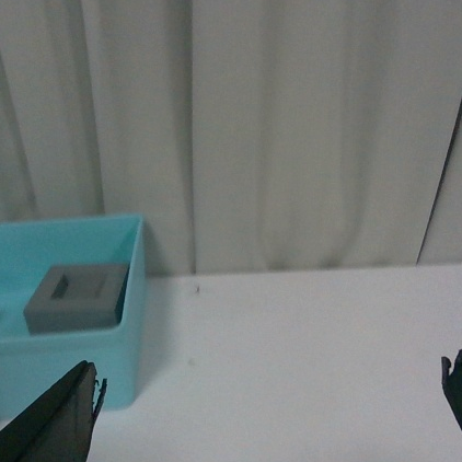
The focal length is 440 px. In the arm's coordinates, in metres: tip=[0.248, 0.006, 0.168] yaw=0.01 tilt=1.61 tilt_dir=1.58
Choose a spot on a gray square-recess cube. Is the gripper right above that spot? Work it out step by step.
Gray square-recess cube: at (77, 297)
Going straight down, the gripper lands: below the picture
Gap right in the picture: about -0.162 m
Gap up in the picture: about 0.307 m
Picture right, in the arm's axes = (cos(yaw), sin(yaw)) = (cos(0.01), sin(0.01)) = (1.000, 0.010)
Picture up, in the arm's axes = (-sin(yaw), cos(yaw)) = (-0.010, 1.000)
Move = gap right * picture right + gap up * picture up = -0.162 * (1.000, 0.010) + 0.307 * (-0.010, 1.000) = (-0.165, 0.305) m
Goal = tip + move = (0.248, 0.006) + (-0.165, 0.305) = (0.083, 0.311) m
Distance to move = sqrt((-0.165)^2 + 0.305^2) = 0.347 m
Lined up (within 0.02 m)? 0.347 >= 0.02, so no
